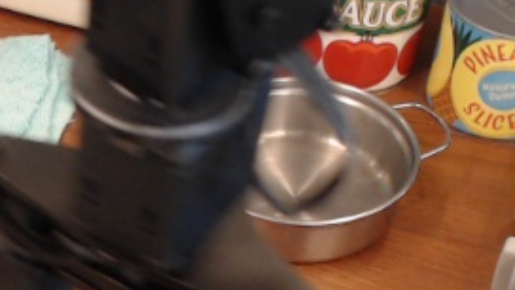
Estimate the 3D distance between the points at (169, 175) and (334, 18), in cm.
4.8
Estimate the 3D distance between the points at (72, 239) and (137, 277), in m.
0.021
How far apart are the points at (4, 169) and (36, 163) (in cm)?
0.9
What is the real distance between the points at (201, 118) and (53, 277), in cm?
9.5
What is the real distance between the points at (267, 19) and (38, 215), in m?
0.097
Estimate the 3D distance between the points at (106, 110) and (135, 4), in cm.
2.3
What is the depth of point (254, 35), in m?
0.228
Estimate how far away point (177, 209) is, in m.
0.261
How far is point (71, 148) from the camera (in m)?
0.303
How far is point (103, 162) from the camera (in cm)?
26.3
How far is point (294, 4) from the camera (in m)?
0.232
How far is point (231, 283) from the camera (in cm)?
27.2
